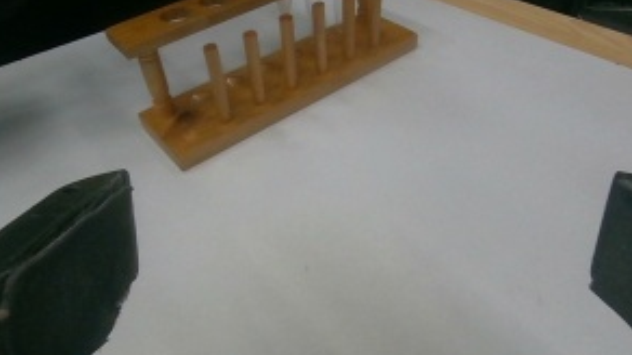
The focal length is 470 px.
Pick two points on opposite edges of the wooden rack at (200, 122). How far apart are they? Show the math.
Physical span ≈ 19.8 cm
Edges: (152, 96), (379, 5)
Span in the image = √((379 - 152)² + (96 - 5)²) = 245 px
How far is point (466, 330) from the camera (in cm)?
22.9
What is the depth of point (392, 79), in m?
0.394
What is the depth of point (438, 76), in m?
0.392
